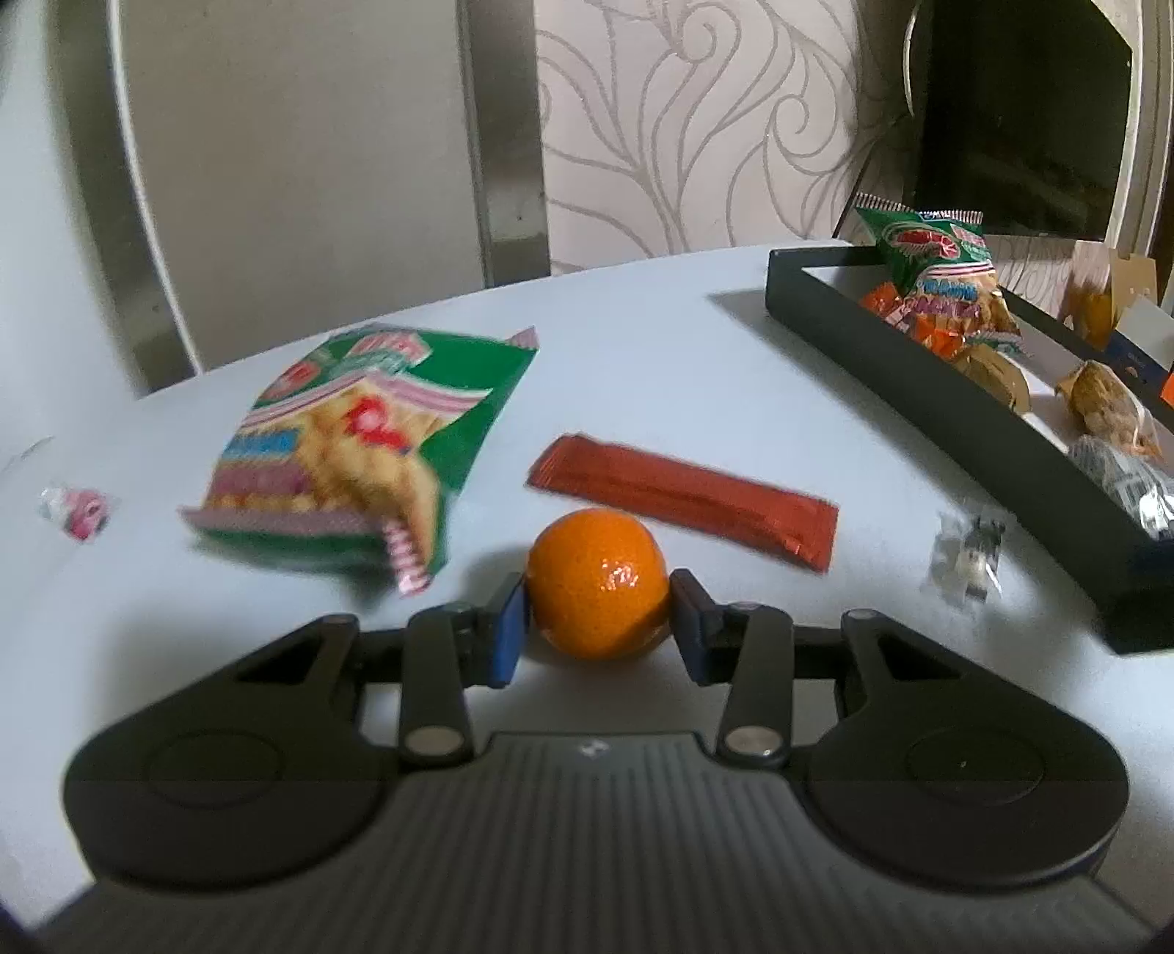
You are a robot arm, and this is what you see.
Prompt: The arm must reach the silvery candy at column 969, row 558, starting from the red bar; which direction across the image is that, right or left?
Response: Right

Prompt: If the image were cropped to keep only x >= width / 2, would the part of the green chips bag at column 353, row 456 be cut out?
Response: Yes

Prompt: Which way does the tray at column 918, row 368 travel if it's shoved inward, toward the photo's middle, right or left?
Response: Left

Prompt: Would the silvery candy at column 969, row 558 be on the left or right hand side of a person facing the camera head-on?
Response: Left

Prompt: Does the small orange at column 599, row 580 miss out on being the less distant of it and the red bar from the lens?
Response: No

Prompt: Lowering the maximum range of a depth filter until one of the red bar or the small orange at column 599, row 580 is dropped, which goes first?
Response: The red bar

